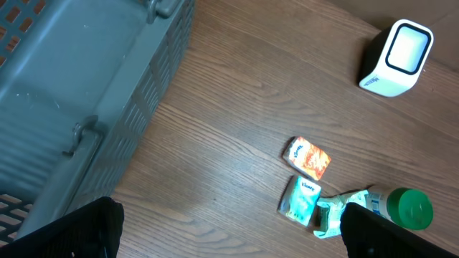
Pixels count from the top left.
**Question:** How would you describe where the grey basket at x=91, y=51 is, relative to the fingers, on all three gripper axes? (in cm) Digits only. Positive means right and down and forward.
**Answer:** [-24, -2, 34]

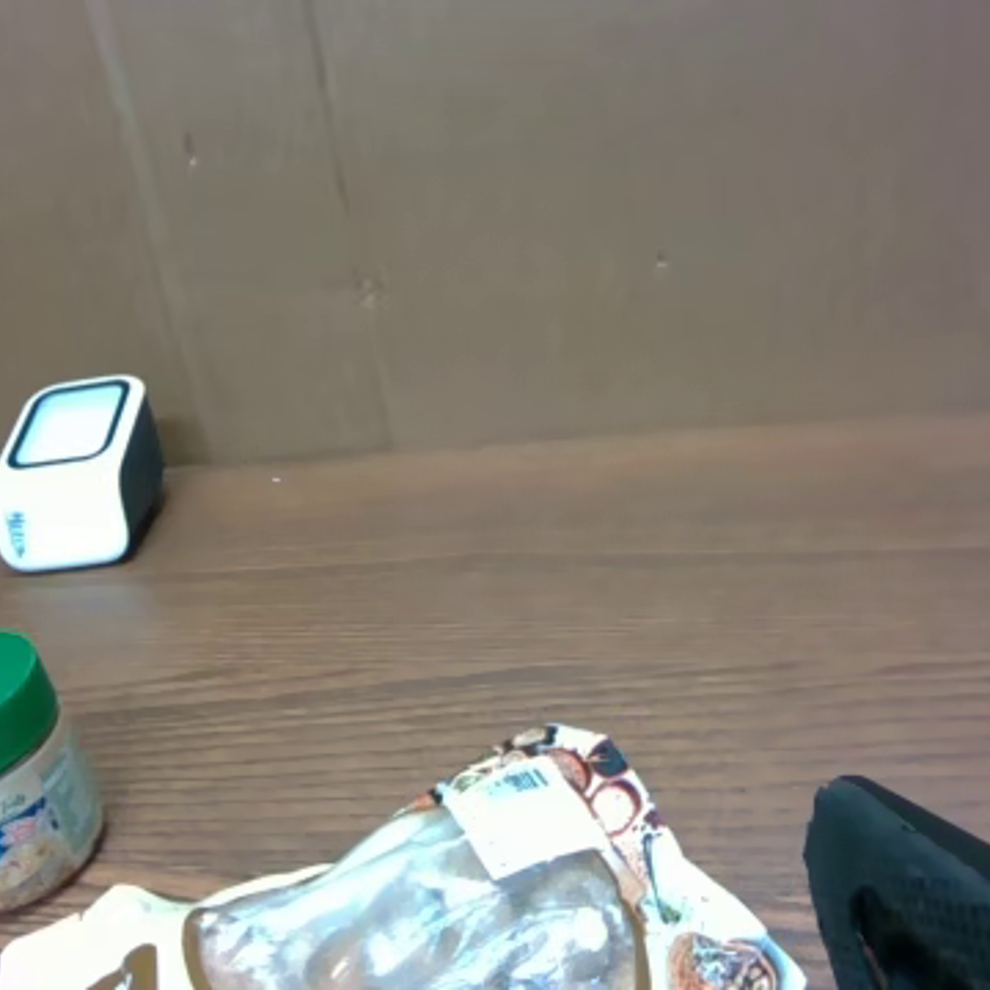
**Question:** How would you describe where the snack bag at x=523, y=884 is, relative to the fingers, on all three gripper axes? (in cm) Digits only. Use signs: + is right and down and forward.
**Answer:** [4, 14, 12]

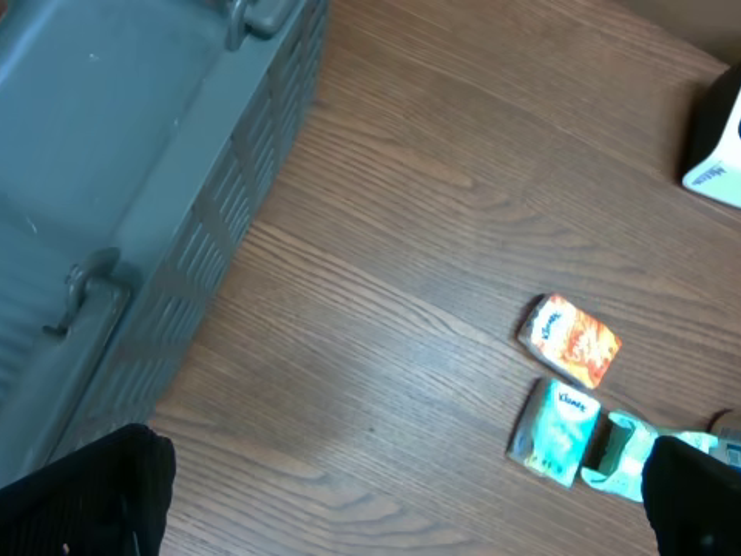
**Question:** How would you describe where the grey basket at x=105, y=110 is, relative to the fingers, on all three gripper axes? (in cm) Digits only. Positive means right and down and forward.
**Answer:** [-24, -2, 34]

